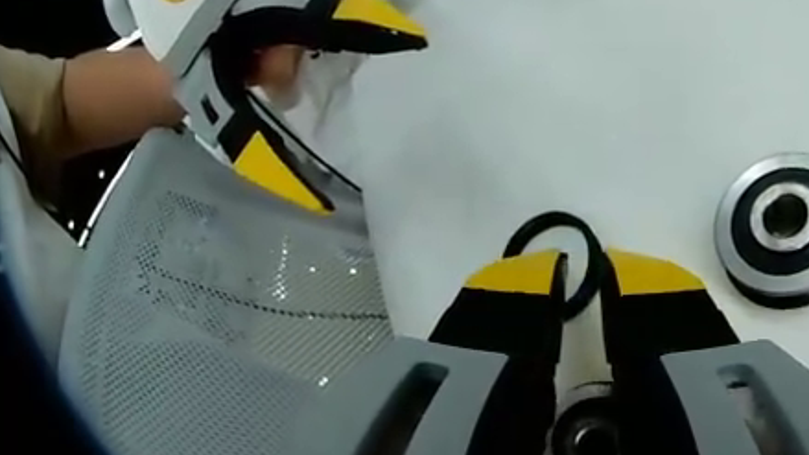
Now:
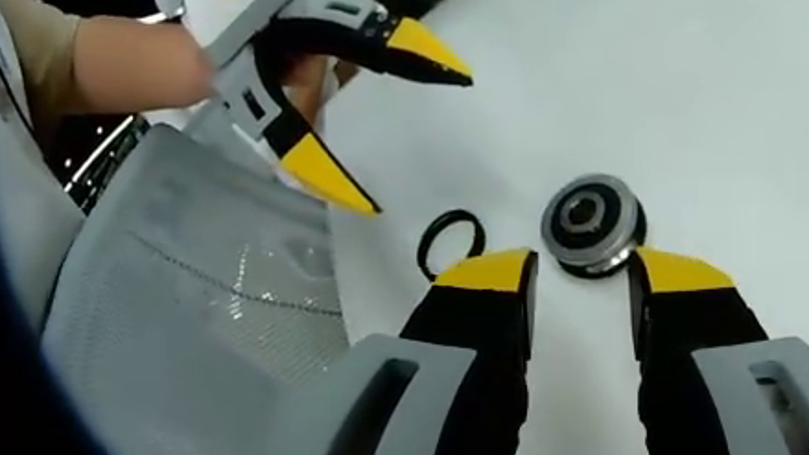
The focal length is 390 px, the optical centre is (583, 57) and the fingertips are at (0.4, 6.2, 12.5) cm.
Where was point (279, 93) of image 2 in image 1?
[238, 93]
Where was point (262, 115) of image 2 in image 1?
[216, 120]
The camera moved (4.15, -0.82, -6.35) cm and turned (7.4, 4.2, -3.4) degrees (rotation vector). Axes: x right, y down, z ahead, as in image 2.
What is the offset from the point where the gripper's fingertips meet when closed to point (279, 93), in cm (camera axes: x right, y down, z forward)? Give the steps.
Same point in image 1: (238, 93)
Lens distortion: too large to triangulate
Depth by eye ≈ 15.2 cm
Right of the camera ≈ -15.3 cm
Down from the camera ≈ 1.8 cm
Offset = (right, down, depth) - fingertips = (-15.3, 1.8, 15.2) - (0.4, 6.2, 12.5) = (-15.7, -4.4, 2.7) cm
Between the fingers? no
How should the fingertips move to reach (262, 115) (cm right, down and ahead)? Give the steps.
Same point in image 1: (216, 120)
Lens distortion: too large to triangulate
Depth by eye ≈ 13.8 cm
Right of the camera ≈ -15.3 cm
Down from the camera ≈ 2.7 cm
Offset = (right, down, depth) - fingertips = (-15.3, 2.7, 13.8) - (0.4, 6.2, 12.5) = (-15.7, -3.5, 1.3) cm
Between the fingers? no
